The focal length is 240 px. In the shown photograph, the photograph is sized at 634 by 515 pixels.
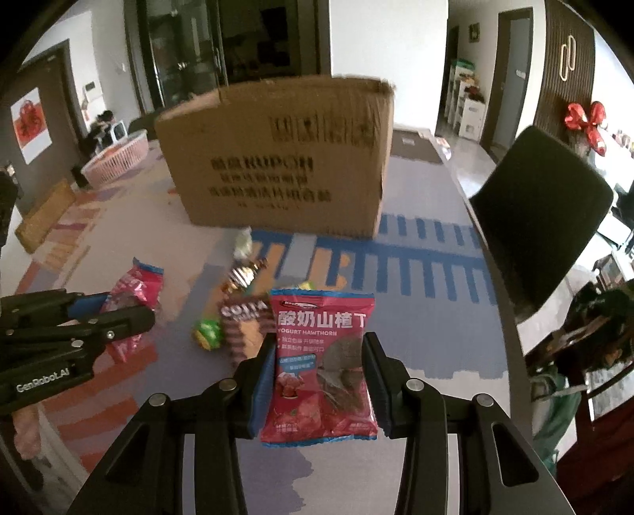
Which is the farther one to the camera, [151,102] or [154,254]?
[151,102]

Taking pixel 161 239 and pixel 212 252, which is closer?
pixel 212 252

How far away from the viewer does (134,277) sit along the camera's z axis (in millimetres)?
129

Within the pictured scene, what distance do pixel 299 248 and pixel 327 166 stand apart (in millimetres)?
92

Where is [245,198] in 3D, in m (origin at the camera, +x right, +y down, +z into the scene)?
(-0.078, -0.078, 0.238)

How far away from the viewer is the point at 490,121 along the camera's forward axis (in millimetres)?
2181

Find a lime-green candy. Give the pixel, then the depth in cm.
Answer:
[208,335], 17.1 cm

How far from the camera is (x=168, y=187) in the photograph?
375 mm

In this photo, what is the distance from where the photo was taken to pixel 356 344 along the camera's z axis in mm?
111

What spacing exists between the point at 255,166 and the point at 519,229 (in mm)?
637

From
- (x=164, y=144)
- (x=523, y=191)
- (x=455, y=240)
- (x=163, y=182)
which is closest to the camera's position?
(x=164, y=144)

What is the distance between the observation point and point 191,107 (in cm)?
21.9

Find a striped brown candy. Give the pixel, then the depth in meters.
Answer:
(242, 275), 0.212 meters

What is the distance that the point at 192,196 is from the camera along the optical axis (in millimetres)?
246

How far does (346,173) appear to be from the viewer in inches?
7.67

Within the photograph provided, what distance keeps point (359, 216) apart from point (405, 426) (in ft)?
0.65

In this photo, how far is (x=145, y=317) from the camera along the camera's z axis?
0.13 meters

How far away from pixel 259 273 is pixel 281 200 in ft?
0.25

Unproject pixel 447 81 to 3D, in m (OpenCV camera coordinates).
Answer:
(2.037, -3.074, 2.595)

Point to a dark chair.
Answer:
(543, 214)
